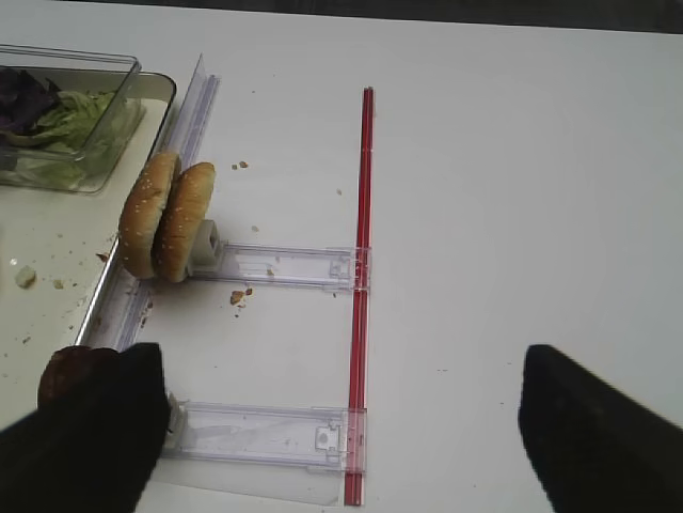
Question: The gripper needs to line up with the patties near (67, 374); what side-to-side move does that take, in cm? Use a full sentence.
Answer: The horizontal offset in the image from the tool tip to the patties near (67, 374) is 15.3 centimetres left.

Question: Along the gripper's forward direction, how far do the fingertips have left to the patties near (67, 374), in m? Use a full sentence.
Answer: Measured along the approach axis, the fingertips are short of the patties near (67, 374) by 0.147 metres.

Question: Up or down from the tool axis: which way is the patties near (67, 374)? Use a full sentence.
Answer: For pointing at the patties near (67, 374), the required vertical shift in the gripper's own frame is down.

